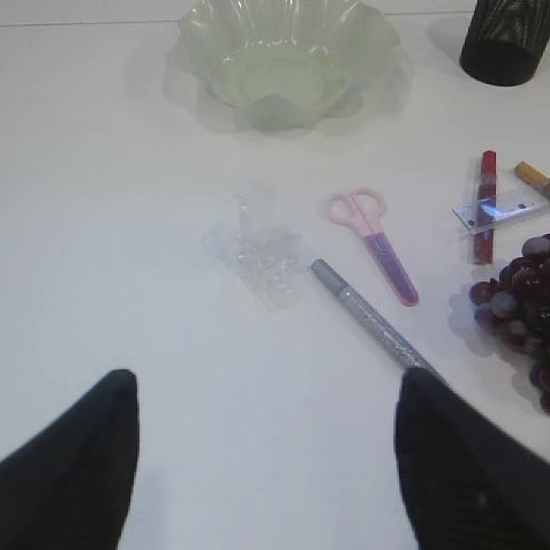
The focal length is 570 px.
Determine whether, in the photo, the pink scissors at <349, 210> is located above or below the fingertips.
Above
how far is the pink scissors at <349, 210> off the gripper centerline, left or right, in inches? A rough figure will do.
Right 3 in
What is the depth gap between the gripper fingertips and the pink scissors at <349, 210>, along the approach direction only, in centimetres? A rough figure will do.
36 cm
